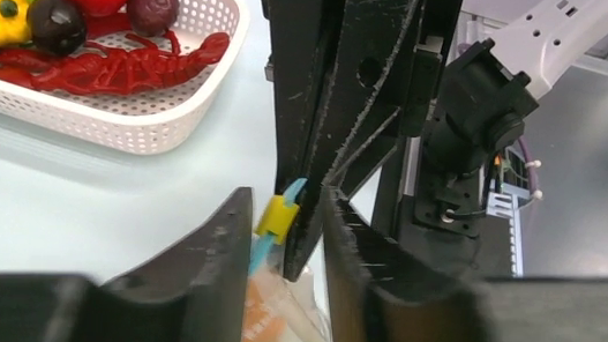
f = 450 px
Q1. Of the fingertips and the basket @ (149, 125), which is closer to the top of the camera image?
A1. The basket @ (149, 125)

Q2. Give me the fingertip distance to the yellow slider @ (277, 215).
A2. Approx. 0.6 centimeters

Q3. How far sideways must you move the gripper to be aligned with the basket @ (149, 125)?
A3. Left by 12.4 centimeters

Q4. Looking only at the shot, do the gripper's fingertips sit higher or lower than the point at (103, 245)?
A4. Higher

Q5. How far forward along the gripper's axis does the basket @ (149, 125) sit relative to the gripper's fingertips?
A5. Approx. 18.9 centimeters

